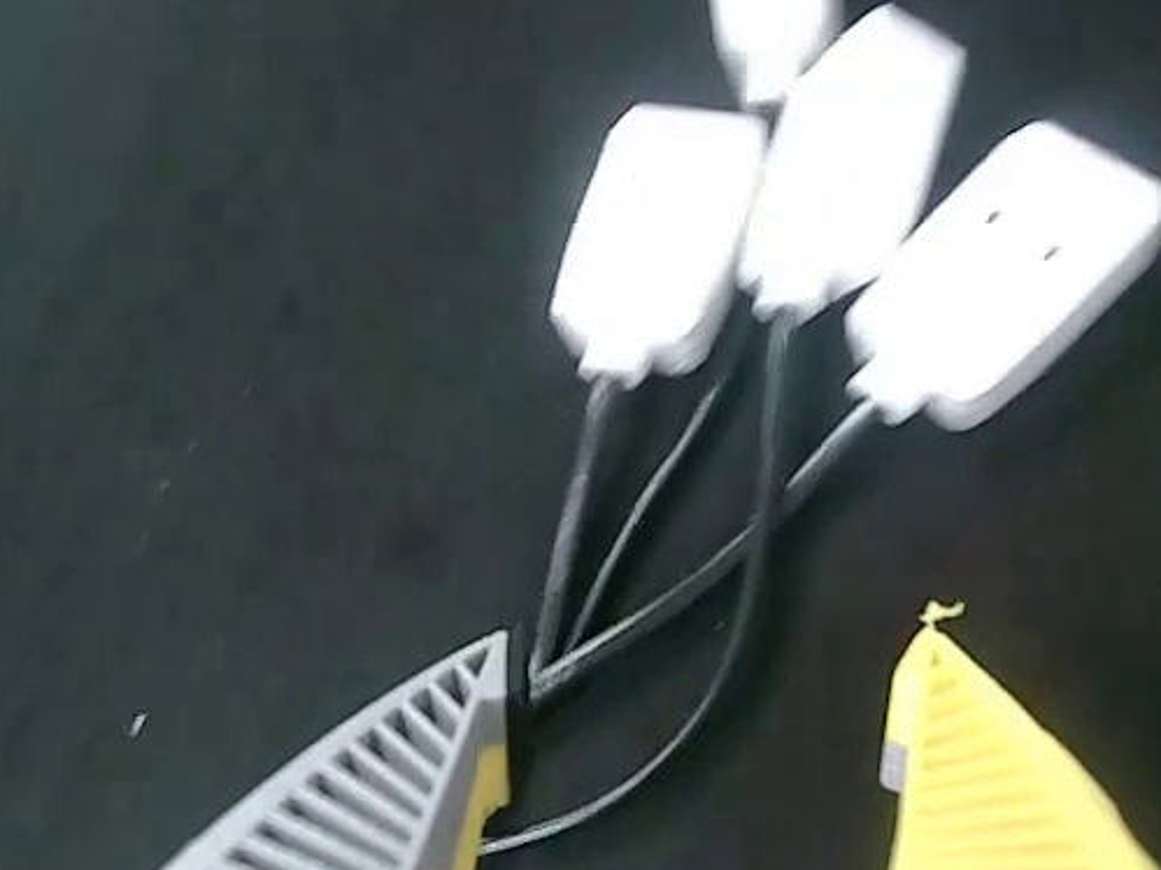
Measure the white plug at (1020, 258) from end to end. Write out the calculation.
Real size ~ 5.7 cm
Edges: (878, 401), (1120, 159)
Apparent size = sqrt((1120 - 878)**2 + (401 - 159)**2) = 342 px
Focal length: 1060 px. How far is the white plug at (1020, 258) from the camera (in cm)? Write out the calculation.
Distance from the camera = focal length * real size / apparent size = 1060 * 5.7 / 342 = 17.7 cm
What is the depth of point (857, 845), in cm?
17.0
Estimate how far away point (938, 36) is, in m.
0.22
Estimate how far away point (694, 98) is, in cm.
23.2
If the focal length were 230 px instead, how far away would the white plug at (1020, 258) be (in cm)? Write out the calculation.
Distance from the camera = focal length * real size / apparent size = 230 * 5.7 / 342 = 3.8 cm
